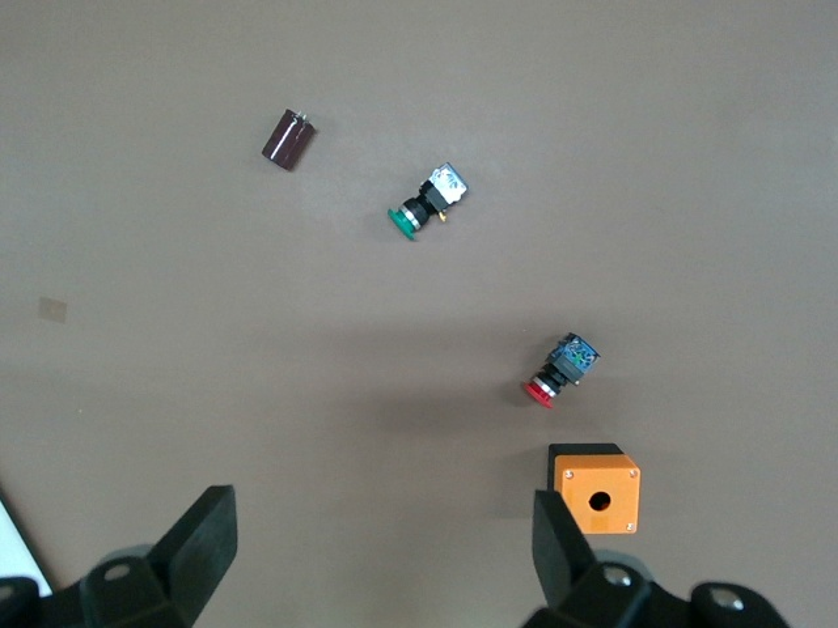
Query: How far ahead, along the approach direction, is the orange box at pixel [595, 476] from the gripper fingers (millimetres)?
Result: around 320 millimetres
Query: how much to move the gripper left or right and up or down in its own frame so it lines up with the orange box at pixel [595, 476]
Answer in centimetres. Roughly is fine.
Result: right: 18 centimetres and down: 14 centimetres
